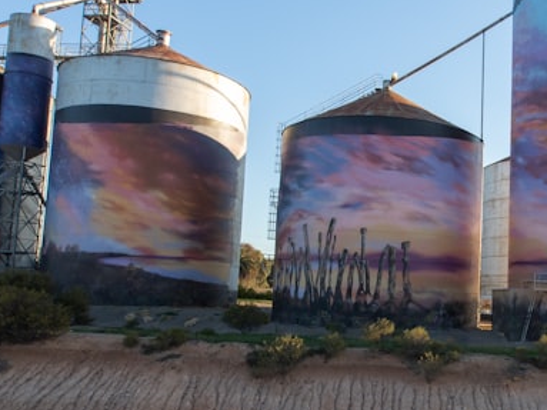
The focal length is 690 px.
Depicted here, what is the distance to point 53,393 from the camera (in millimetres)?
21365

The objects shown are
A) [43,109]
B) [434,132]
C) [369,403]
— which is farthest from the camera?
[43,109]

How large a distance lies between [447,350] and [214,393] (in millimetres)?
6947

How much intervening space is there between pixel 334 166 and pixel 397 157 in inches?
125

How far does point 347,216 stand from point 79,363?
50.4 feet

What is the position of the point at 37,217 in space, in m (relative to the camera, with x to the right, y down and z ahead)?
(-13.24, 0.82, 44.47)

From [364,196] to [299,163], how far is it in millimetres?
4165

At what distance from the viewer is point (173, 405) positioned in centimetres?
2031

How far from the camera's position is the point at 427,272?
33202 millimetres

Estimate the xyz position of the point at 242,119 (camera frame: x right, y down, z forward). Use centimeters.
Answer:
(-165, -519, 4369)

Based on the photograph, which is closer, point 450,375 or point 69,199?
point 450,375

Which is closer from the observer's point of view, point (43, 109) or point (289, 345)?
point (289, 345)

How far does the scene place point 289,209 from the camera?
119 feet

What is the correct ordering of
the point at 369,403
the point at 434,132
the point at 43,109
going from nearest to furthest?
the point at 369,403 < the point at 434,132 < the point at 43,109

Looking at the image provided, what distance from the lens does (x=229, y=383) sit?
68.5 ft

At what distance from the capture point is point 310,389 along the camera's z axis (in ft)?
66.3

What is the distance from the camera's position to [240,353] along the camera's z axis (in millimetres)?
22015

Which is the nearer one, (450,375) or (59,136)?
(450,375)

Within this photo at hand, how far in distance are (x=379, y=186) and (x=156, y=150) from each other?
12.4 meters

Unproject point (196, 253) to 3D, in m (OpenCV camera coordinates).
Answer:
(-3.93, 2.69, 39.48)

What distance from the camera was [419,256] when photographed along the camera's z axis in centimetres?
3325

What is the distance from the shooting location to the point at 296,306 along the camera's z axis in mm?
34566

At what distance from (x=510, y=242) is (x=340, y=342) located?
12.9 metres
